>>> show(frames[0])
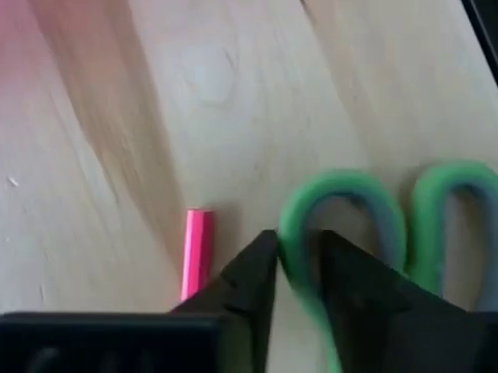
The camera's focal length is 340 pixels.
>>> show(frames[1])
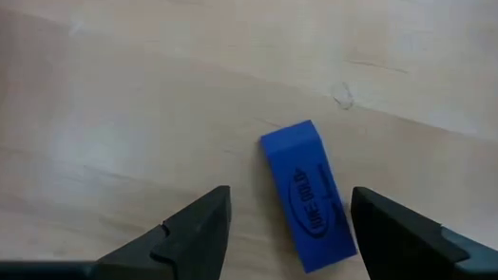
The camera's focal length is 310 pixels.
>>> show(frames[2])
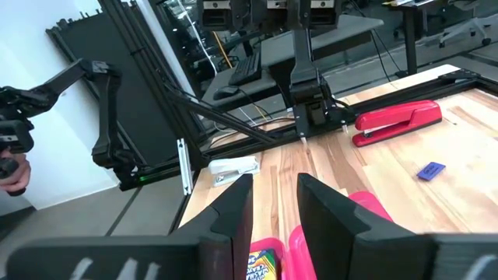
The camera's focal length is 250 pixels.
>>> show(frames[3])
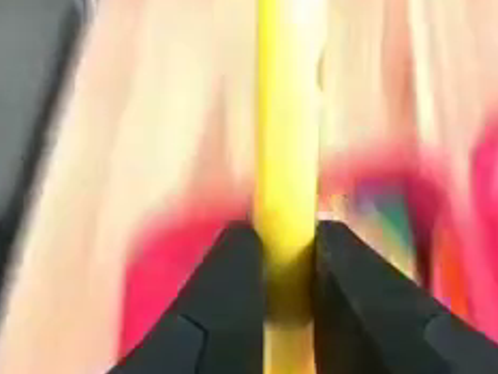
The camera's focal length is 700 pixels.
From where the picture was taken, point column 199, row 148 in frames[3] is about 37 centimeters away.
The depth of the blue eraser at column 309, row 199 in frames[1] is 10 centimeters.
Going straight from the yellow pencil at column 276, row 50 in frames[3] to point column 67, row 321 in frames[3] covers 28 centimeters.
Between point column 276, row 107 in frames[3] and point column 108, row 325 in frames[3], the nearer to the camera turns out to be point column 276, row 107 in frames[3].
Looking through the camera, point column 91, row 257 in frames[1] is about 11 centimeters away.
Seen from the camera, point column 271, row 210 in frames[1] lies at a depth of 11 centimeters.
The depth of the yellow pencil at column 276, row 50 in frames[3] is 9 centimeters.
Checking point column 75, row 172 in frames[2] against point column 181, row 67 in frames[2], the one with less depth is point column 75, row 172 in frames[2].
